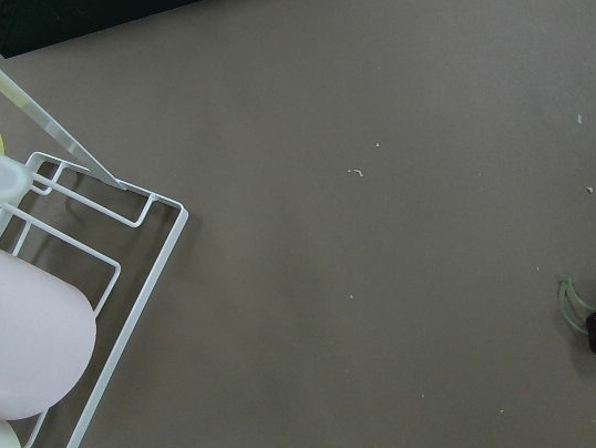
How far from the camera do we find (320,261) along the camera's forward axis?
360 millimetres

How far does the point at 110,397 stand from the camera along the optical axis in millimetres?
338

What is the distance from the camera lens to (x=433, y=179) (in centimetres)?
37.4

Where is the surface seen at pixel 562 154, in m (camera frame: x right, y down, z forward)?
(0.189, -0.050, 0.374)

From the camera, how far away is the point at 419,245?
0.36 meters

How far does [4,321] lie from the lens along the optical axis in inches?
8.34

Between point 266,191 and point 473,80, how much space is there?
18.0cm

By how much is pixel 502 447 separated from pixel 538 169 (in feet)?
0.62

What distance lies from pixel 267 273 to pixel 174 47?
20.9 centimetres

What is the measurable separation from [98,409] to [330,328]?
163 millimetres

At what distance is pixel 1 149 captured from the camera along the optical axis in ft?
1.03

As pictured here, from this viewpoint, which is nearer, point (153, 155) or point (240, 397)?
point (240, 397)

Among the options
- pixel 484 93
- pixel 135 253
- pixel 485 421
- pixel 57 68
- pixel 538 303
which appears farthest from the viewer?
pixel 57 68

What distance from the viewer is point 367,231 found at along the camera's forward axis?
36.5 centimetres

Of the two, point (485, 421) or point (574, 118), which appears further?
point (574, 118)

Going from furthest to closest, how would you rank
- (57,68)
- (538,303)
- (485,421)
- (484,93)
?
1. (57,68)
2. (484,93)
3. (538,303)
4. (485,421)

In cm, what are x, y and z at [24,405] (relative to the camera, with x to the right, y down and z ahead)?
(-13.0, 8.6, 24.2)

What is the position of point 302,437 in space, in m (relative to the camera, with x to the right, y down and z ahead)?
(0.003, 0.134, 0.324)

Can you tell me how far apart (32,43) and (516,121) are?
396 mm

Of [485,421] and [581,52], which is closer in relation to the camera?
[485,421]

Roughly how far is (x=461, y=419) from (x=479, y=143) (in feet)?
0.63

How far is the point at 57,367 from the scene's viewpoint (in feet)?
0.80

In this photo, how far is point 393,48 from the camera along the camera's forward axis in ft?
1.35
